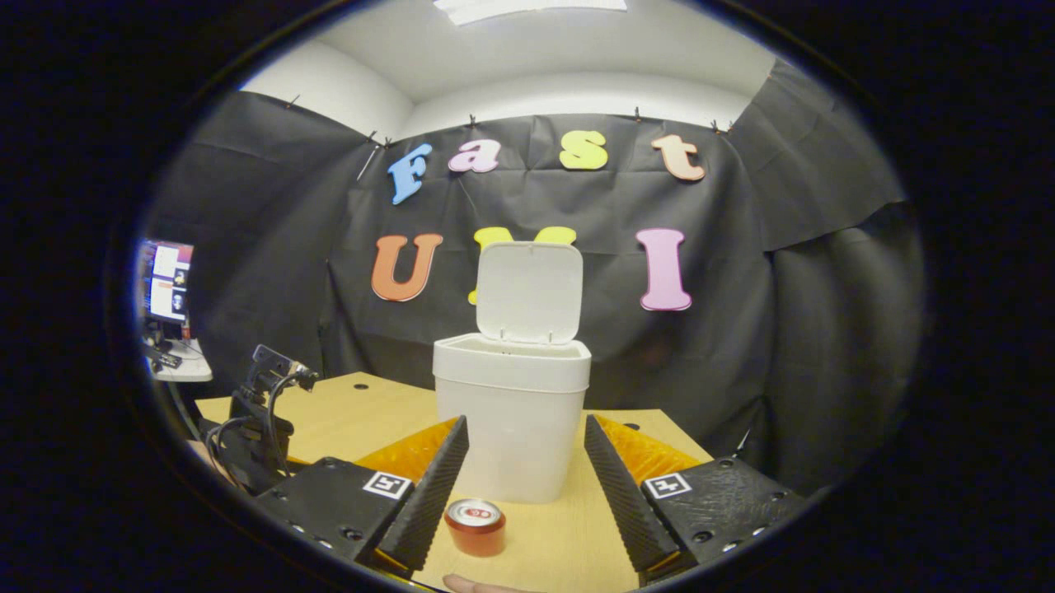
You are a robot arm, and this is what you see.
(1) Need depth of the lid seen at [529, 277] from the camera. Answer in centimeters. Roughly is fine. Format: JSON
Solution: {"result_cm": 47}
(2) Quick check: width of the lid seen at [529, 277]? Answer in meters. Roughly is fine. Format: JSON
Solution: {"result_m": 0.19}
